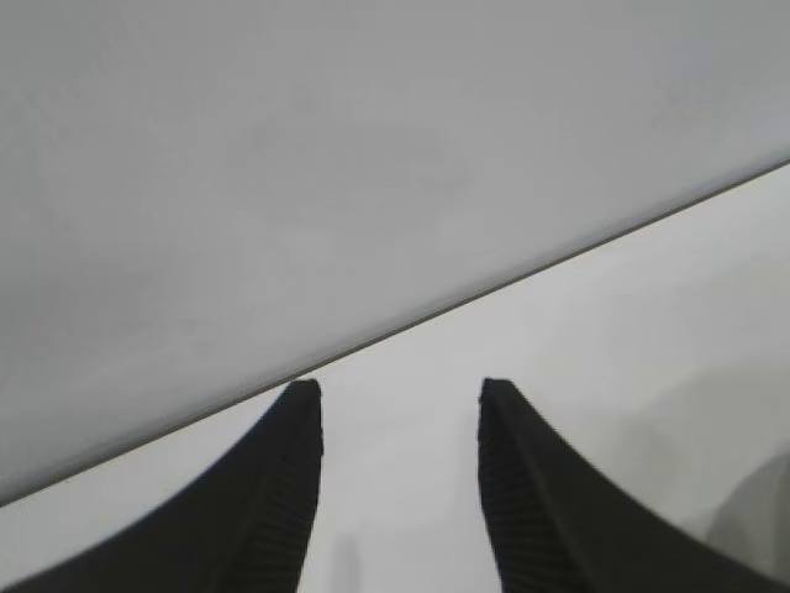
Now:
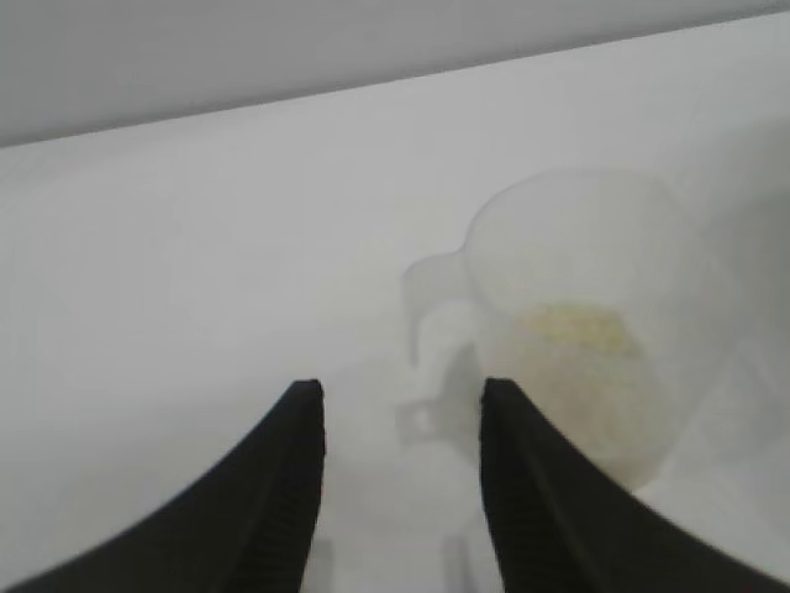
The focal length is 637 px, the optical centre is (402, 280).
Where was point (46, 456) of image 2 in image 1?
out of view
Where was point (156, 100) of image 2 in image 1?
out of view
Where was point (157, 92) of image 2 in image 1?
out of view
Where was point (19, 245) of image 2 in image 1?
out of view
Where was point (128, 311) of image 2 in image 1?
out of view
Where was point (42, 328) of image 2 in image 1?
out of view
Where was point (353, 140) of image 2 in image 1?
out of view
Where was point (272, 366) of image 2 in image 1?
out of view
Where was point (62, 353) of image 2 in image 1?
out of view
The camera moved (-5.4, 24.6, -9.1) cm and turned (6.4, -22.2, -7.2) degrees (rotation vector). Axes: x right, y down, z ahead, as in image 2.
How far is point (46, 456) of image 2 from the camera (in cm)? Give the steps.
Same point in image 1: out of view, so can't triangulate
Depth by eye ≈ 23.6 cm
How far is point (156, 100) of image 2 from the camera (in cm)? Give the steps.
Same point in image 1: out of view, so can't triangulate
Depth by eye ≈ 40.6 cm
